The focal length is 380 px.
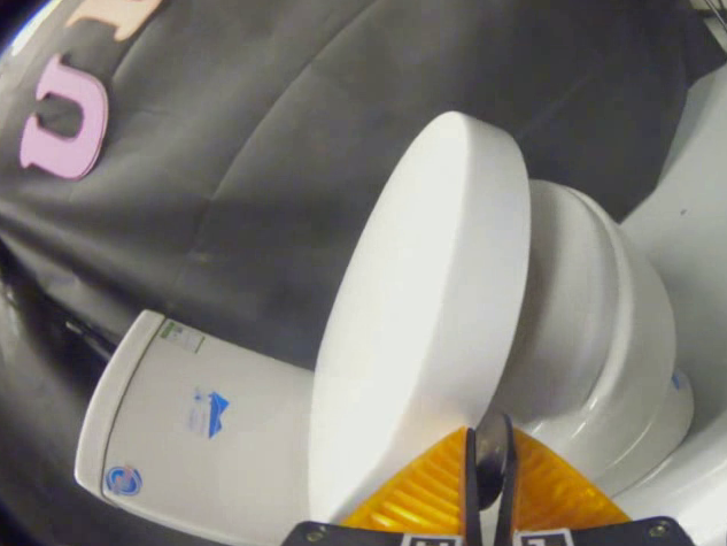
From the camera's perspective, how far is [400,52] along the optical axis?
49.6 cm

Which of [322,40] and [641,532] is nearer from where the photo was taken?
[641,532]

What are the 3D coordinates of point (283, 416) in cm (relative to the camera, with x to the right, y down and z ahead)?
(-12.4, 21.9, 48.3)

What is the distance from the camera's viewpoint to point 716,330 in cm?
33.5

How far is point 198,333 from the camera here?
0.539m

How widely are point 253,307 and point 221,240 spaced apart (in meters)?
0.188

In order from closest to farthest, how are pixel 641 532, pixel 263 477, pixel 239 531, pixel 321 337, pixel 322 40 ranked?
pixel 641 532, pixel 239 531, pixel 263 477, pixel 322 40, pixel 321 337

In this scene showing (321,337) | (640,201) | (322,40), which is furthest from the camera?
(321,337)

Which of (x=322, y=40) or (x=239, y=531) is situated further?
(x=322, y=40)

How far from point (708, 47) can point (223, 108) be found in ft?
3.428

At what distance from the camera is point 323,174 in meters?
0.635

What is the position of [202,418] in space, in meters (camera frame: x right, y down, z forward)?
(-0.222, 0.200, 0.419)

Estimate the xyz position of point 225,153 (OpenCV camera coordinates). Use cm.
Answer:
(-26.2, -23.8, 61.6)

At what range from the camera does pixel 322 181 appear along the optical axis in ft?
2.111

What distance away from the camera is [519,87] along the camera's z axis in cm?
50.7

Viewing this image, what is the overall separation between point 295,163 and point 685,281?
682 mm

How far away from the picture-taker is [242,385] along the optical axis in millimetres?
496

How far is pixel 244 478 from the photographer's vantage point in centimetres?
38.0

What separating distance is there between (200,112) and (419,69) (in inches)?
15.15

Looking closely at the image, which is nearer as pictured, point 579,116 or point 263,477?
point 263,477

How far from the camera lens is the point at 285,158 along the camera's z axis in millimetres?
620

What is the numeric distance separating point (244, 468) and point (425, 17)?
2.460 feet

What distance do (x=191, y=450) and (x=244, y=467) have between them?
7.1 cm
